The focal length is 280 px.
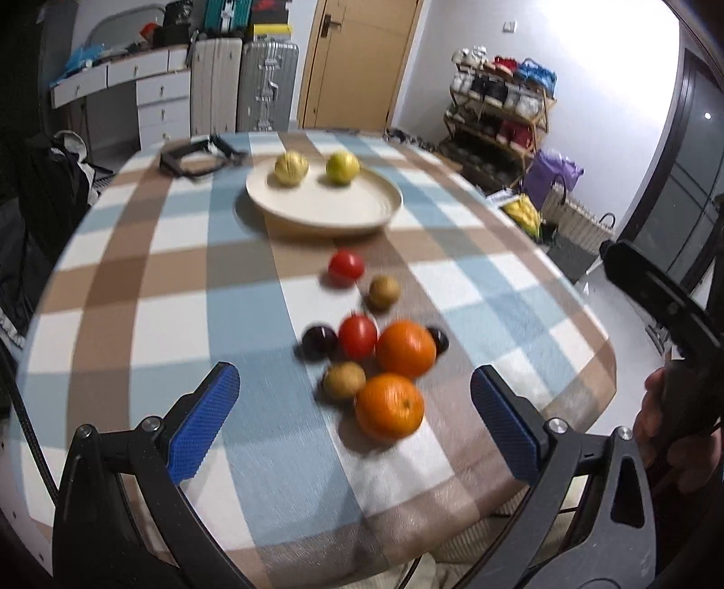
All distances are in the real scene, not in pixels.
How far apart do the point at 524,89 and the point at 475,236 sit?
1.495m

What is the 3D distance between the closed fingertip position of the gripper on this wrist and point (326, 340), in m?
0.066

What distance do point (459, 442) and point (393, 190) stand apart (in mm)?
317

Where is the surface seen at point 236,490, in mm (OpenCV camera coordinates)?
(-70, 122, 119)

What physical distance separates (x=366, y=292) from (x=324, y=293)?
4.0 centimetres

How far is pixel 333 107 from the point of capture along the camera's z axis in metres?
2.148

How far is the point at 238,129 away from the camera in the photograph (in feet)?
4.920

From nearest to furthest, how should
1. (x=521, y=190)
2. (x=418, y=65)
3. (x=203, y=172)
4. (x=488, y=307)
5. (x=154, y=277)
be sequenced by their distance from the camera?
(x=154, y=277) < (x=488, y=307) < (x=203, y=172) < (x=521, y=190) < (x=418, y=65)

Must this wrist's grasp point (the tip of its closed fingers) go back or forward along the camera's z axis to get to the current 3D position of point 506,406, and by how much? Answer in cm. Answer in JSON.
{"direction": "back", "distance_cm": 5.5}

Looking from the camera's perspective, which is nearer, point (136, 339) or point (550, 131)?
point (136, 339)

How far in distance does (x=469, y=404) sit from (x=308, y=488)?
0.439 ft

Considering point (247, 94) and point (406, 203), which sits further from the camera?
point (247, 94)

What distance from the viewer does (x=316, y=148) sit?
51.5 centimetres

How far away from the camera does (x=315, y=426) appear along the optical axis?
0.161 meters

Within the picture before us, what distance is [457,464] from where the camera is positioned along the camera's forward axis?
0.506 ft

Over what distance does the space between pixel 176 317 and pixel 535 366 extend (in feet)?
1.095

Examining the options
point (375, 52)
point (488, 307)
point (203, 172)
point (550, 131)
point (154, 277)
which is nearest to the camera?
point (154, 277)

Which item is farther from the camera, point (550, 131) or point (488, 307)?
point (550, 131)

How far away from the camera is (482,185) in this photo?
159.5 cm

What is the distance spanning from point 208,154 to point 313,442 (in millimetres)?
498

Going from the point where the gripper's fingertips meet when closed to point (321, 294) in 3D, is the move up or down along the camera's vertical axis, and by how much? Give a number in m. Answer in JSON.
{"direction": "up", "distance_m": 0.026}

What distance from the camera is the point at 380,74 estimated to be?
205.1 cm

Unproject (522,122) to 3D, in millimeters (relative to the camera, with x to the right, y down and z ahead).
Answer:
(976, -940, 1198)

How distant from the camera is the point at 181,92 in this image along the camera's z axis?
112.1cm

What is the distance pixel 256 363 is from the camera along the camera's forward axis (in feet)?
0.604

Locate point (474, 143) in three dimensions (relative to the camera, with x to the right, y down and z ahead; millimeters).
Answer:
(828, -969, 1622)

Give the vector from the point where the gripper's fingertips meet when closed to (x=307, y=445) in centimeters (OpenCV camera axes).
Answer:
(-3.0, 6.6, 2.1)
